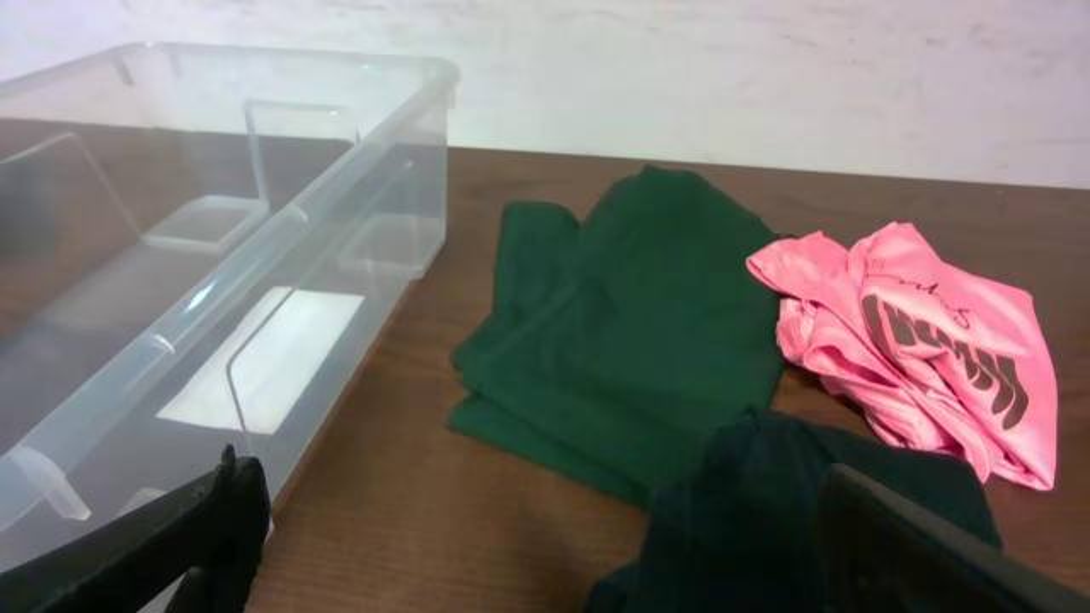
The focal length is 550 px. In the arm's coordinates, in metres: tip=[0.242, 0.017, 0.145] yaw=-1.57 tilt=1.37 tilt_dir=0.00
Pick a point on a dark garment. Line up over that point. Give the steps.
Dark garment: at (767, 511)
Spot straight below the gripper: below the image
Error right in the image ≈ 0.087 m
Error up in the image ≈ 0.072 m
Image right, in the arm's axes = (cos(yaw), sin(yaw)) = (cos(-1.57), sin(-1.57)) = (0.001, -1.000)
Image up, in the arm's axes = (-sin(yaw), cos(yaw)) = (1.000, 0.001)
Move = error right · image right + error up · image up = 0.087 · (0.001, -1.000) + 0.072 · (1.000, 0.001) = (0.072, -0.087) m
New position = tip + move = (0.242, 0.017) + (0.072, -0.087) = (0.314, -0.070) m
Length of the move = √(0.072² + (-0.087)²) = 0.113 m
Lined up before the move (within 0.02 m)? 0.113 ≥ 0.02, so no
